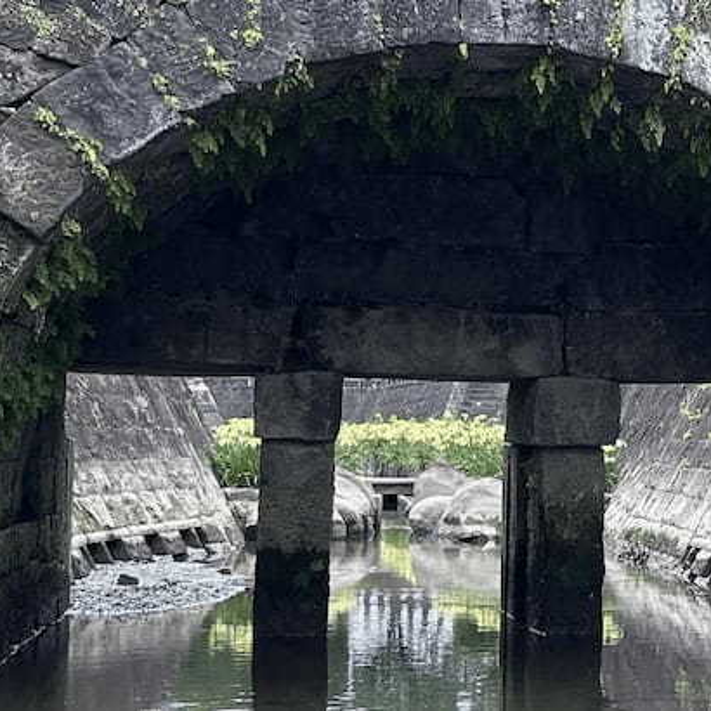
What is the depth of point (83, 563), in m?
13.906
